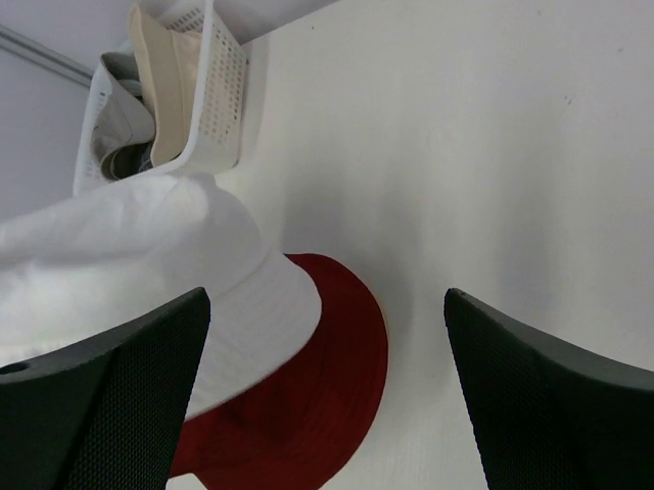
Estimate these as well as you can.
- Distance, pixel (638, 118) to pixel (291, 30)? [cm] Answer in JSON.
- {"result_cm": 45.4}
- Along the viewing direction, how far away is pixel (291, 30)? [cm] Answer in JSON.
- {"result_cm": 57.5}
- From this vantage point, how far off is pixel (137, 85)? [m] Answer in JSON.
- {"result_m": 0.698}
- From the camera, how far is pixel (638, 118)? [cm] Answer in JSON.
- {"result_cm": 30.5}
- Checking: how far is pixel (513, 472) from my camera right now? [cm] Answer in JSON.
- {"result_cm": 9.4}
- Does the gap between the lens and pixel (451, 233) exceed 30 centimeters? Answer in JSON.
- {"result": true}
